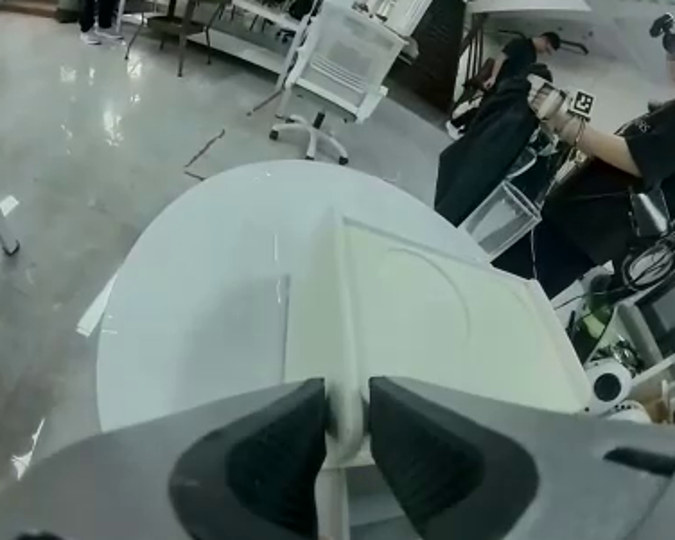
What's the distance to the spot at x=483, y=426 from the camera position?
a. 0.11 m b. 0.04 m c. 0.06 m d. 0.19 m
c. 0.06 m
How distant is the spot at x=395, y=167 from the spot at x=277, y=70?
a. 1.53 m b. 2.60 m
a. 1.53 m
Tell me the distance from the viewpoint to the spot at x=309, y=384.
a. 0.10 m b. 0.06 m
a. 0.10 m
What's the length of the vector from the spot at x=426, y=31 to the spot at x=483, y=426?
a. 5.87 m b. 10.60 m c. 19.12 m
a. 5.87 m
Which would the camera see as farther away: the spot at x=101, y=112 or the spot at x=395, y=167?
a. the spot at x=395, y=167 b. the spot at x=101, y=112
a. the spot at x=395, y=167
How big is the depth gap between the spot at x=426, y=31 and the spot at x=433, y=130?
a. 0.27 m b. 0.08 m c. 0.50 m d. 0.14 m
c. 0.50 m
dist the spot at x=309, y=384 to the spot at x=101, y=112?
a. 2.00 m b. 1.21 m
a. 2.00 m
